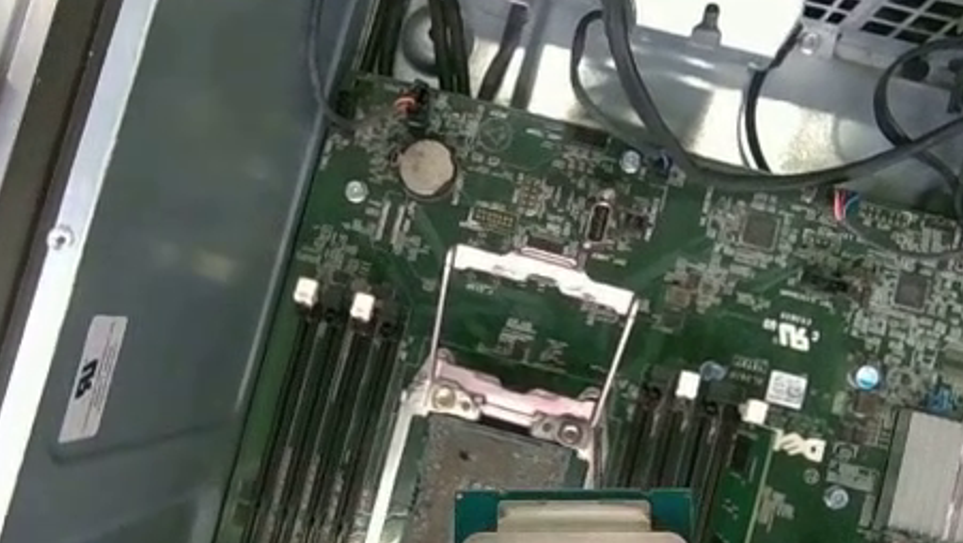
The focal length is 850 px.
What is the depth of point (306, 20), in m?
0.272
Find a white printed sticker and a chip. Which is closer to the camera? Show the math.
White printed sticker: at (95, 373), depth ≈ 19.8 cm
Chip: at (910, 291), depth ≈ 30.4 cm
Compare the depths: 19.8 < 30.4
Answer: white printed sticker
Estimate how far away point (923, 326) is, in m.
0.304
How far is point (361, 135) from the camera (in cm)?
31.2
